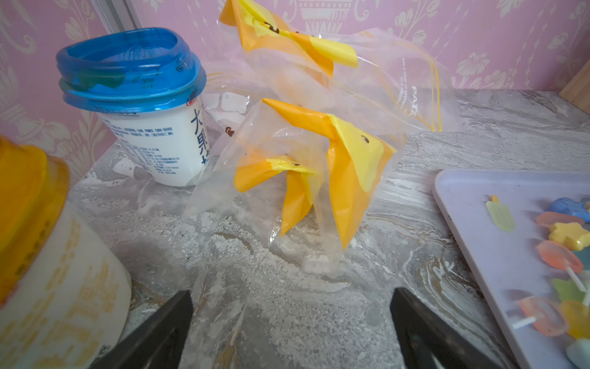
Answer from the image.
Tell me how far into the scene the spot at pixel (154, 286) sits, measured from the camera.
Around 154 mm
Tell me the distance from the camera to the spot at pixel (156, 109).
Around 140 mm
Estimate depth: the spot at pixel (54, 84).
Around 253 mm
What's the camera depth reading for the spot at pixel (208, 314)?
Around 143 mm
